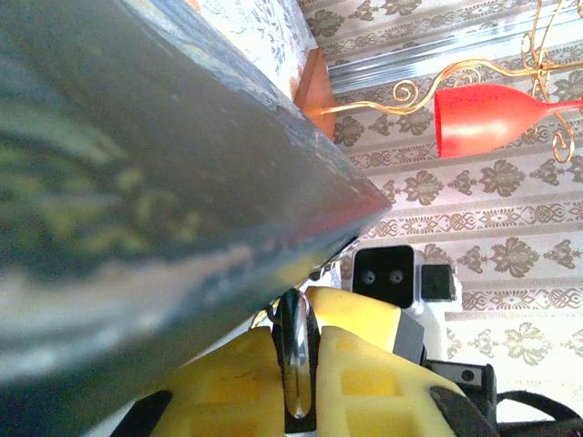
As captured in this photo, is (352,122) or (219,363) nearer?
(219,363)

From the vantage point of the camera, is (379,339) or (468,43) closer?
(379,339)

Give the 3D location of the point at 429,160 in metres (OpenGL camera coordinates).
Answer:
(0.257, 0.111, -0.675)

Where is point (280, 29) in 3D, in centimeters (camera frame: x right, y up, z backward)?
(-1.9, 24.8, -46.1)

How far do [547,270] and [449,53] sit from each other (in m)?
0.43

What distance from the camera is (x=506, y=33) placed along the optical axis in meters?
0.64

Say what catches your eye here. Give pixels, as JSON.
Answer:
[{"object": "blue tin", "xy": [138, 182]}]

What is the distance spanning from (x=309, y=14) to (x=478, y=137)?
37.1 centimetres

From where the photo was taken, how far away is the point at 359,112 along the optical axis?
743mm

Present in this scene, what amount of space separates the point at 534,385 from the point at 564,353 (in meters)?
0.07

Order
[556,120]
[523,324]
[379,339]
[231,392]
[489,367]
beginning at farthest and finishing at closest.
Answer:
[556,120] > [523,324] > [489,367] > [379,339] > [231,392]

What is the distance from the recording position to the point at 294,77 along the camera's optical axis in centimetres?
50.1

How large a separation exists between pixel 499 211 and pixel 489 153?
10.9cm

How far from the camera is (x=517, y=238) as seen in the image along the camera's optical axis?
59.6 cm

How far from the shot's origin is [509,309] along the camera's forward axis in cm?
57.8

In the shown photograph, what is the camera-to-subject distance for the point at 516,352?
22.20 inches

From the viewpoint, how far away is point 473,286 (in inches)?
23.81

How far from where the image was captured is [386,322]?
0.14 m
